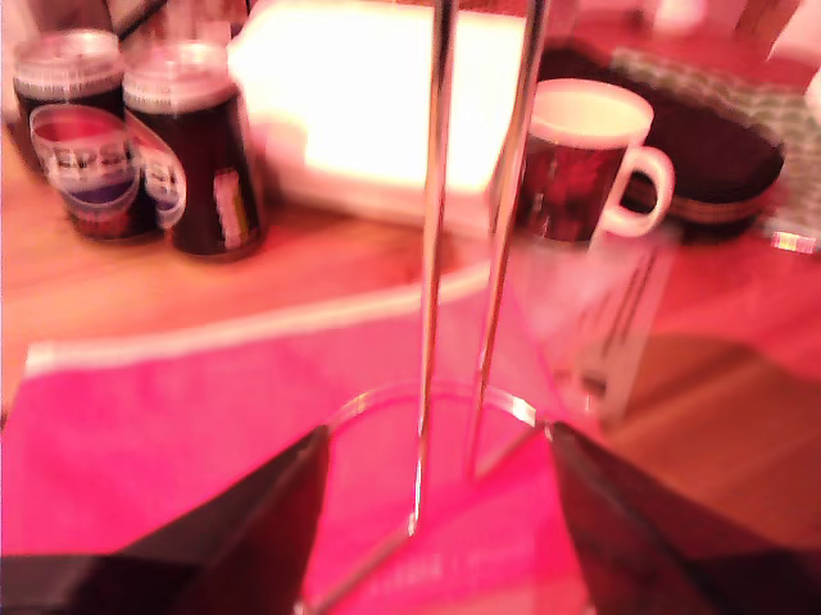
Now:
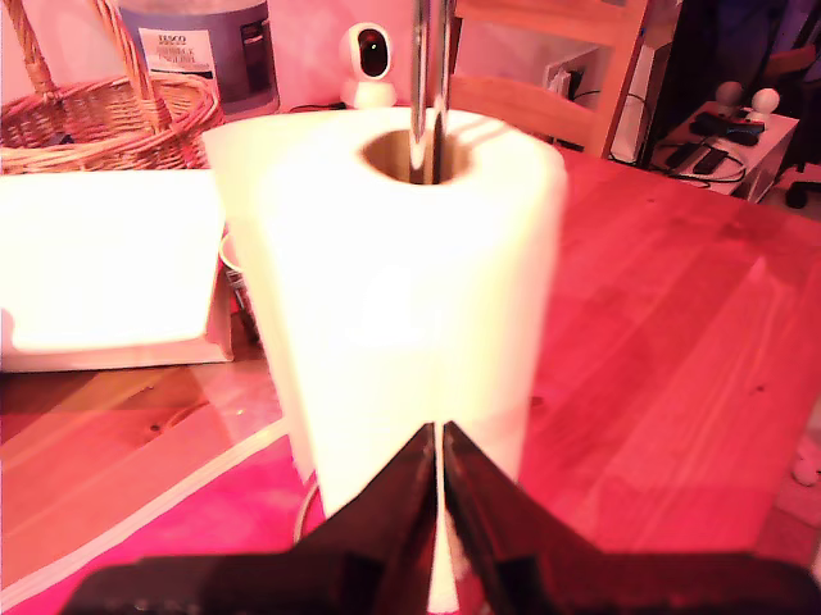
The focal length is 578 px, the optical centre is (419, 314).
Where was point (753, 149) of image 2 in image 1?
out of view
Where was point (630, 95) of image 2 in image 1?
out of view
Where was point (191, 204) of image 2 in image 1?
[492, 57]
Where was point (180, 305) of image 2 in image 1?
[465, 153]
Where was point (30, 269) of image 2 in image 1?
[329, 94]
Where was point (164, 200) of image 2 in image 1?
[466, 50]
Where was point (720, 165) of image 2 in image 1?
out of view
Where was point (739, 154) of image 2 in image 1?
out of view
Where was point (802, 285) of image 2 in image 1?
out of view
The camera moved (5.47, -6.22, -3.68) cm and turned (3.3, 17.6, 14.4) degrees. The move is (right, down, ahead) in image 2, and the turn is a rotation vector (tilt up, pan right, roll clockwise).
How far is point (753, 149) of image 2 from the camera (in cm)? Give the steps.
Same point in image 1: out of view, so can't triangulate
Depth by eye: about 176.6 cm
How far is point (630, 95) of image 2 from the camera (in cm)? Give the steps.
Same point in image 1: out of view, so can't triangulate
Depth by eye: about 150.7 cm
